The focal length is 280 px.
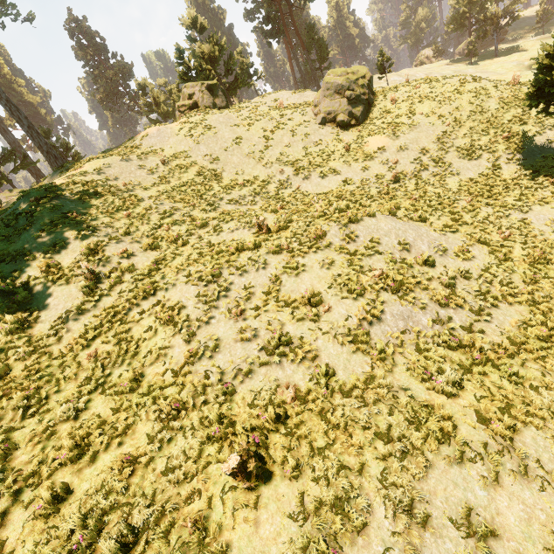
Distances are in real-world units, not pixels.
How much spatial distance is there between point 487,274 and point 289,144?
14911 millimetres

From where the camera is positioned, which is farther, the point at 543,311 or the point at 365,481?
the point at 543,311

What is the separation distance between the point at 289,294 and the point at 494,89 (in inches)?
886

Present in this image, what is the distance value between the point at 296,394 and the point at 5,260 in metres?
12.1

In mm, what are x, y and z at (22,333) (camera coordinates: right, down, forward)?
(-7793, 1725, 8554)

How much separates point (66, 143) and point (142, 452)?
45.0 metres

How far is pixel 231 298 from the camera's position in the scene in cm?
931

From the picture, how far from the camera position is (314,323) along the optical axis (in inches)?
326

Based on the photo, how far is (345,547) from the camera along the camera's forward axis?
4207 mm

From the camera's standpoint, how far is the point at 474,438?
18.0 ft

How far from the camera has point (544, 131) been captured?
16845mm

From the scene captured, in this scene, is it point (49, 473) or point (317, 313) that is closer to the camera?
point (49, 473)

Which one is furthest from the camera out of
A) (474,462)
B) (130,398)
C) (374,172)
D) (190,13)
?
(190,13)

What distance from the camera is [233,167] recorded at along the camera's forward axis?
1853 cm

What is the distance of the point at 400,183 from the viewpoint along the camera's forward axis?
16532 millimetres

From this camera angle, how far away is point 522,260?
1075cm

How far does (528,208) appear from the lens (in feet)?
43.9

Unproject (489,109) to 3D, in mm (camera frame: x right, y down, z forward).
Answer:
(14184, -11153, 18642)

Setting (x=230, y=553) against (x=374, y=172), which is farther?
(x=374, y=172)

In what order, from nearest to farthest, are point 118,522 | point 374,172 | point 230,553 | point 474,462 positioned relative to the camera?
point 230,553
point 118,522
point 474,462
point 374,172

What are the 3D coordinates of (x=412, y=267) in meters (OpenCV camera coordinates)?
(4.93, -0.33, 10.14)

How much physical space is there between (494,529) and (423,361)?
3374 mm

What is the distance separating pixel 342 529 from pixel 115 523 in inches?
149
